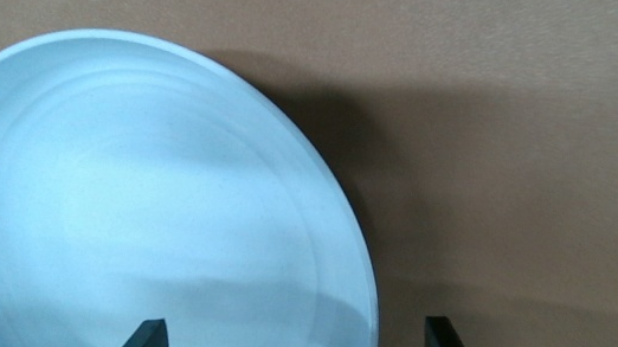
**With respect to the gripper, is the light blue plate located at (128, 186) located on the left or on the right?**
Relative to the end effector, the light blue plate located at (128, 186) falls on the left.

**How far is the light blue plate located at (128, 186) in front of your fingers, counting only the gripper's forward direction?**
Measured along the approach axis, the fingertips are short of the light blue plate located at (128, 186) by 37 millimeters.

